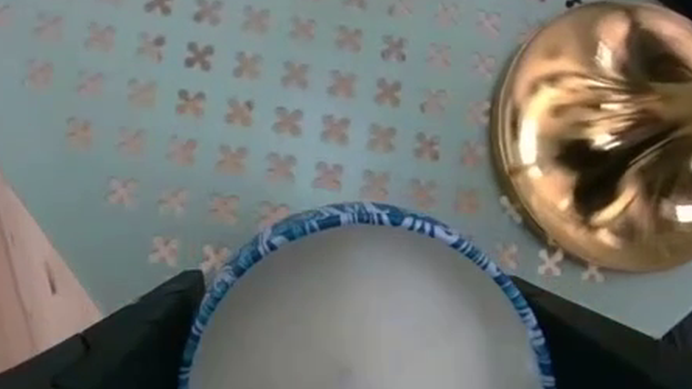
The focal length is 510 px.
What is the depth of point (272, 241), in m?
0.08
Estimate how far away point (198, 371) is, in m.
0.08
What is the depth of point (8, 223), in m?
0.25
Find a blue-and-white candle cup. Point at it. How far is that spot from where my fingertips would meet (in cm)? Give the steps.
Where the fingertips would meet: pixel (351, 294), depth ≈ 10.9 cm
Blue-and-white candle cup: pixel (367, 347), depth ≈ 7.8 cm
Ahead = object depth - fingertip depth = 7.8 - 10.9 = -3.1 cm
Right of the fingertips ≈ 0.0 cm
Down from the fingertips ≈ 0.3 cm
Straight-line distance = sqrt(ahead^2 + right^2 + down^2) = sqrt((-3.1)^2 + 0.0^2 + 0.3^2) = 3.1 cm
